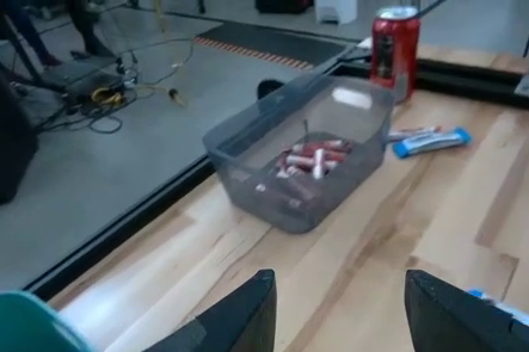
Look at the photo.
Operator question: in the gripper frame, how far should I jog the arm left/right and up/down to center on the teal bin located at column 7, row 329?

Left by 23.4 cm / down by 12.0 cm

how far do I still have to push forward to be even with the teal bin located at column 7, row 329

Around 14.2 cm

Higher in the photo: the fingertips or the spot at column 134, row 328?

The fingertips

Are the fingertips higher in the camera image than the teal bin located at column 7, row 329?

Yes

